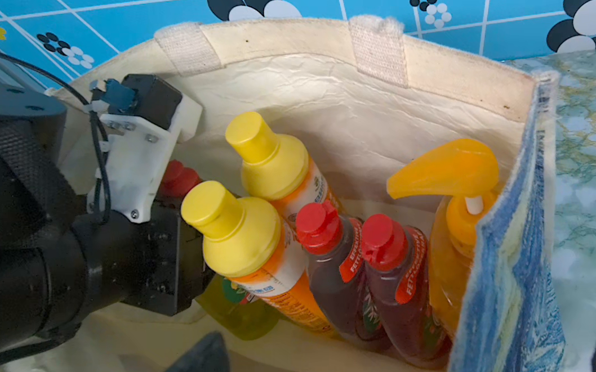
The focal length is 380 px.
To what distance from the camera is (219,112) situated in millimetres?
313

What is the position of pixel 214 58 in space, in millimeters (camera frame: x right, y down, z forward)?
(-52, -81, 268)

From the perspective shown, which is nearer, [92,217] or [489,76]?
[489,76]

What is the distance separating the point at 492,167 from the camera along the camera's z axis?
164 mm

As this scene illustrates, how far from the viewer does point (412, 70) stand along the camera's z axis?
189 millimetres

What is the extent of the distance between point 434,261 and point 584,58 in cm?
45.2

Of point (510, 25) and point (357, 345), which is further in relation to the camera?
point (510, 25)

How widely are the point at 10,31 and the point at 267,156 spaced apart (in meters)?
0.633

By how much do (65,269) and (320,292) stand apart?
0.152 metres

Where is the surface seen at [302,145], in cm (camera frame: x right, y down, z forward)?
(0.7, -3.2, 32.0)

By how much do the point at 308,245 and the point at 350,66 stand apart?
0.117 meters

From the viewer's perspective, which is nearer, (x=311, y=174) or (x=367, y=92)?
(x=367, y=92)

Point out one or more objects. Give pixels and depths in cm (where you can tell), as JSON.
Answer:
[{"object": "blue-printed side wall", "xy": [507, 305]}, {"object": "olive-green bottle", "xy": [244, 310]}, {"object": "cream shopping bag", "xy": [366, 82], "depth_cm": 23.0}, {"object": "orange pump bottle", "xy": [454, 210], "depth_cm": 20.2}]

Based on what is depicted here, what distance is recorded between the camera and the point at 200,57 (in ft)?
0.889

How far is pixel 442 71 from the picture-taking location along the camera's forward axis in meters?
0.174

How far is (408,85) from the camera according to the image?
0.648ft

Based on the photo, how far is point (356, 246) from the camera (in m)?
0.289

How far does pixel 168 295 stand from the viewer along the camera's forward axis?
0.294 metres
